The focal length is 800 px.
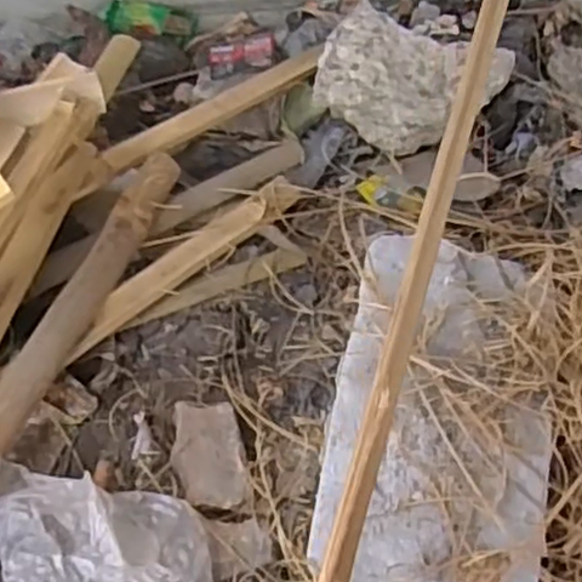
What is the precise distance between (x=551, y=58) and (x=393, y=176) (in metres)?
0.270

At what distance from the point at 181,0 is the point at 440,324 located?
59.4 centimetres

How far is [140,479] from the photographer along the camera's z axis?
2.525 ft

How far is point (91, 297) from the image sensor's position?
83.8 centimetres

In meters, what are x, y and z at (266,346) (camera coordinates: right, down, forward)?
(-0.026, 0.060, 0.866)

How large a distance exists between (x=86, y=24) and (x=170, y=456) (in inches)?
23.56

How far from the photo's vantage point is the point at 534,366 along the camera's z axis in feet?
2.369

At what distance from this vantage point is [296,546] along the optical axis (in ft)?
2.356

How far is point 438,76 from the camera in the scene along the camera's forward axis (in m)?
0.982

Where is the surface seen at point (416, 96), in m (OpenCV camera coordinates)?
(0.150, -0.232, 0.963)

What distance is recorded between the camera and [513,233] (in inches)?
36.17

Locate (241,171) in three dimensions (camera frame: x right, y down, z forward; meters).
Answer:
(-0.057, -0.142, 0.976)

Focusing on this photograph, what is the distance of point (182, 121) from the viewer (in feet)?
3.161

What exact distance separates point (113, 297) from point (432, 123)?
41.7 cm

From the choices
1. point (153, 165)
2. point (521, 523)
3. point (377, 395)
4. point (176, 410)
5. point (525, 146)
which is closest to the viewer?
point (377, 395)

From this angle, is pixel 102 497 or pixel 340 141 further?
pixel 340 141

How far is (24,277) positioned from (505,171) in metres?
0.576

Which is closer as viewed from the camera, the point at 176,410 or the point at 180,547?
the point at 180,547

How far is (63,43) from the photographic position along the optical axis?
1.096 metres

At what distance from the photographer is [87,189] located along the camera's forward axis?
0.898 meters

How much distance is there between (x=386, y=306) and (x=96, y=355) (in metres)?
0.313

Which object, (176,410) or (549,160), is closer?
(176,410)

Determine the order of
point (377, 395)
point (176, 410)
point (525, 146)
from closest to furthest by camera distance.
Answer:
1. point (377, 395)
2. point (176, 410)
3. point (525, 146)
